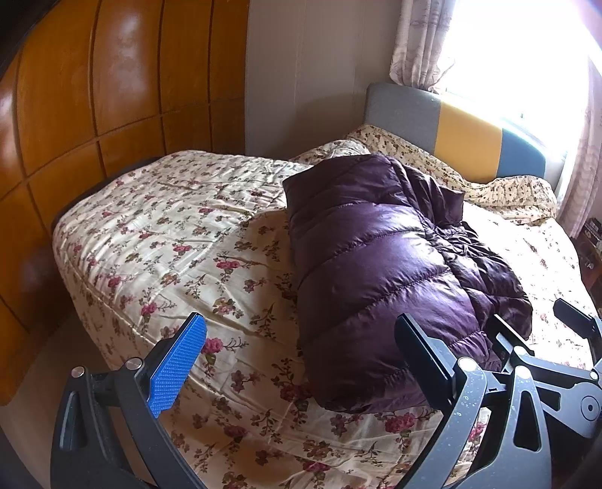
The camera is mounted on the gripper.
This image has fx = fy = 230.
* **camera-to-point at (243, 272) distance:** 29.1 centimeters
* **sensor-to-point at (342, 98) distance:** 125.2 centimeters
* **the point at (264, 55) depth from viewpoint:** 122.8 centimeters
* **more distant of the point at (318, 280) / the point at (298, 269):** the point at (298, 269)
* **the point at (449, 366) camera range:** 6.5 centimeters
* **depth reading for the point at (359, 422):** 15.9 centimeters
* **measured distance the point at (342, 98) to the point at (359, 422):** 159.0 centimeters
